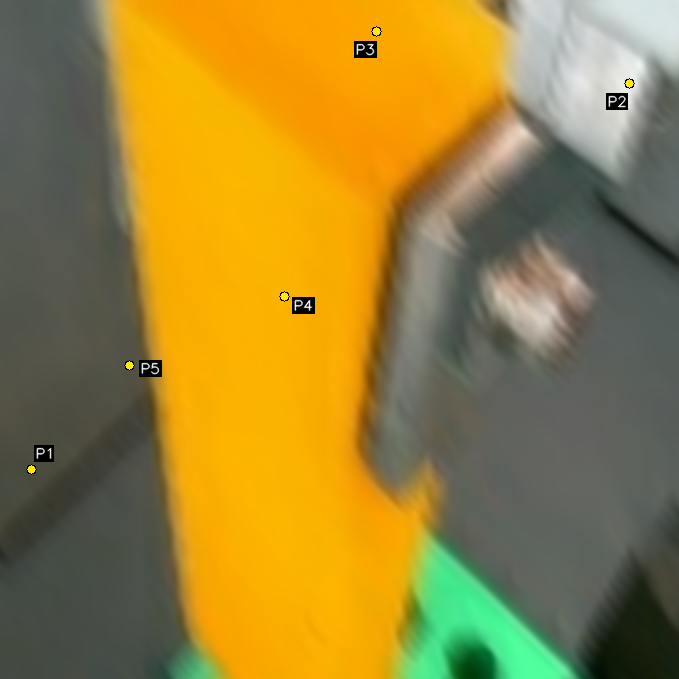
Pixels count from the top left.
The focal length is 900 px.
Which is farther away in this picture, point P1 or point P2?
point P1
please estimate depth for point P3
12.8 centimeters
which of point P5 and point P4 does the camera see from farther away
point P5
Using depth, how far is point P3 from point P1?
38.5 centimeters
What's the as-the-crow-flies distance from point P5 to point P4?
38.9 centimeters
